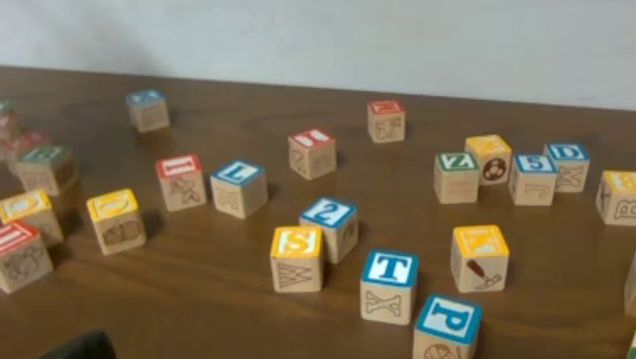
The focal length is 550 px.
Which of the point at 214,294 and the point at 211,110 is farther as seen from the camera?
the point at 211,110

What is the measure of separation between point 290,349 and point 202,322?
0.191 ft

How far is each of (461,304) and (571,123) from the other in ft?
1.088

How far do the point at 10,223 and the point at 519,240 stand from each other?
1.125 ft

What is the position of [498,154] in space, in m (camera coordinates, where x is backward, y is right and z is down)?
(-0.424, 0.146, -0.020)

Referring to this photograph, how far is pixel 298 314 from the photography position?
0.334 m

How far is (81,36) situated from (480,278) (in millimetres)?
570

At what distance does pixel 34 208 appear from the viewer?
0.395 m

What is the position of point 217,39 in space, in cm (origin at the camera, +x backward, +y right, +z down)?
(-64.1, -11.1, -15.9)

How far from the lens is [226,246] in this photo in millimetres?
394

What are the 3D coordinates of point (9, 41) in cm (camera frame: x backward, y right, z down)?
(-72.0, -37.4, -16.9)

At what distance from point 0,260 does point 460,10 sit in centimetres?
44.8

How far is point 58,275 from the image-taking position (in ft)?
1.245

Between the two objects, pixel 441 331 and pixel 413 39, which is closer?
pixel 441 331

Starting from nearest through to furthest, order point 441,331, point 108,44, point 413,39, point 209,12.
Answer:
point 441,331 < point 413,39 < point 209,12 < point 108,44

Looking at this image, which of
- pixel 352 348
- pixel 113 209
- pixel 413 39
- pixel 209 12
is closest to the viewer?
pixel 352 348

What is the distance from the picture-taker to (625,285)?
333mm

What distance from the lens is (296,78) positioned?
2.096 feet

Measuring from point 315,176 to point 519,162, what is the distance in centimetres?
16.8

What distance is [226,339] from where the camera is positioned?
12.66 inches

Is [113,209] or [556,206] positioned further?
[556,206]

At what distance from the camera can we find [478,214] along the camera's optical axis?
1.347 ft

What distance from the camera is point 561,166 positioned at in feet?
1.369
